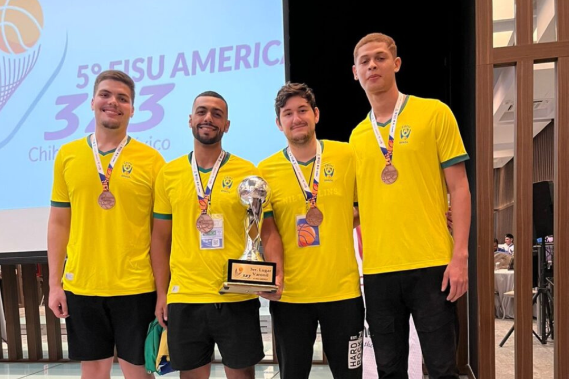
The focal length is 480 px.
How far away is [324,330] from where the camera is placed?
203 cm

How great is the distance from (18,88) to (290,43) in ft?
7.22

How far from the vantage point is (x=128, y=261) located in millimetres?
2189

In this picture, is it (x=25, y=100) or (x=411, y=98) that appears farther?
(x=25, y=100)

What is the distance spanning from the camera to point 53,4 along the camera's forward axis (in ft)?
12.4

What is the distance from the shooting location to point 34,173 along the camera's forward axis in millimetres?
3697

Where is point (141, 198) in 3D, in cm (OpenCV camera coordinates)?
(-68, 4, 225)

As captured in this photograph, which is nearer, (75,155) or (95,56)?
(75,155)

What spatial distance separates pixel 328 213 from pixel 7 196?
9.55 ft

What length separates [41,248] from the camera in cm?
368

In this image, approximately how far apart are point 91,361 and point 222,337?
0.70 m

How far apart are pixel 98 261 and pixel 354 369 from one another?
4.09ft

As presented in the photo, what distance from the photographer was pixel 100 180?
2225mm

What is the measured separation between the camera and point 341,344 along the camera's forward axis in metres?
2.00

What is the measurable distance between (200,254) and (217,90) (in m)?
1.79

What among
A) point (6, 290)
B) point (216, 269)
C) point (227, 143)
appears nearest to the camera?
point (216, 269)

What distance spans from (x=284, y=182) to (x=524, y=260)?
132cm

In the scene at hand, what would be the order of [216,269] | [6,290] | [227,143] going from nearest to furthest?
1. [216,269]
2. [227,143]
3. [6,290]

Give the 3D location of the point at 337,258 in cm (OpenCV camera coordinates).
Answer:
(23, 29, 202)

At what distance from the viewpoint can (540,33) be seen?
20.3ft

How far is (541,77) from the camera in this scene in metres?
7.89

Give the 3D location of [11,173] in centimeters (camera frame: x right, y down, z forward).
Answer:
(-215, -13, 374)

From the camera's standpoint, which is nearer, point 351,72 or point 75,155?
point 75,155
